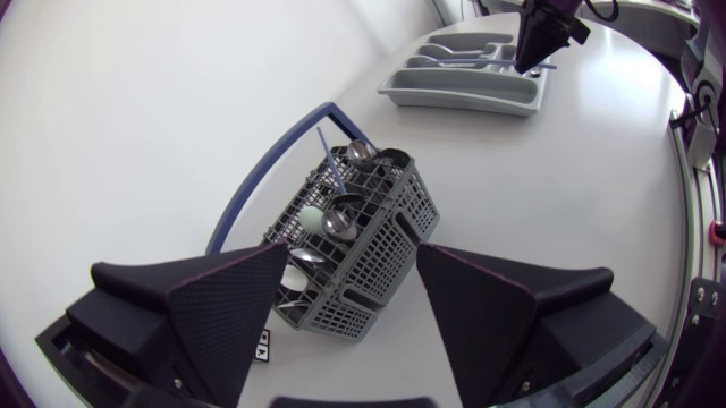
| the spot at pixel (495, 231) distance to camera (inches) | 11.2 |
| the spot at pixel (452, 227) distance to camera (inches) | 12.8 |
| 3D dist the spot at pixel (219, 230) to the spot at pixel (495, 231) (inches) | 12.4 |
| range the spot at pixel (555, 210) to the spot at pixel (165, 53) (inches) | 32.3 |
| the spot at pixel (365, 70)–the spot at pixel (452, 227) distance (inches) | 28.8 |
